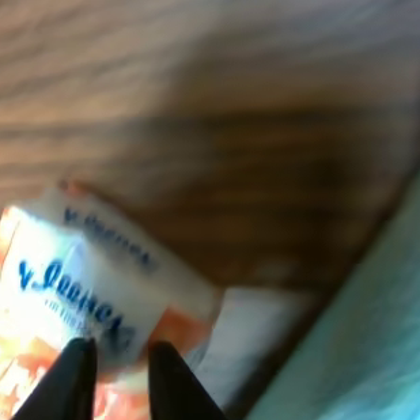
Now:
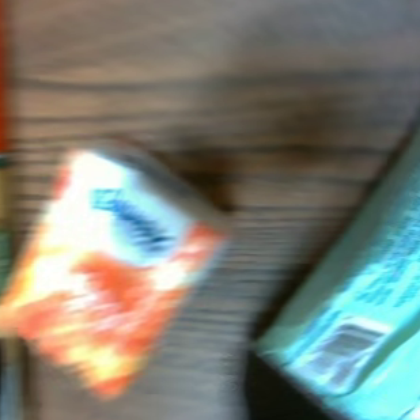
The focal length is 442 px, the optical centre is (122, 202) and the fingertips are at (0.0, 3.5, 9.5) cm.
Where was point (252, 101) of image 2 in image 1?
[204, 146]
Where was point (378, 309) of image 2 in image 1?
out of view
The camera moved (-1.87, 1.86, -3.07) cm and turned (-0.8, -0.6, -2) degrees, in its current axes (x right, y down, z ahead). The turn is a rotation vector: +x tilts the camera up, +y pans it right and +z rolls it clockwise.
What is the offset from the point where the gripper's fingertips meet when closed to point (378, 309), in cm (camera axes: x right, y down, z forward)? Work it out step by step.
In image 1: out of view, so can't triangulate
Depth ≈ 11.7 cm
Right of the camera = (x - centre x) * depth / focal length = (378 - 122) * 11.7 / 442 = 6.8 cm
Down from the camera = (y - centre y) * depth / focal length = (309 - 202) * 11.7 / 442 = 2.8 cm
From the fingertips = (right, down, depth) - fingertips = (6.8, 2.8, 11.7) - (0.0, 3.5, 9.5) = (6.8, -0.7, 2.2) cm
Would closing now pinch that exact spot? no
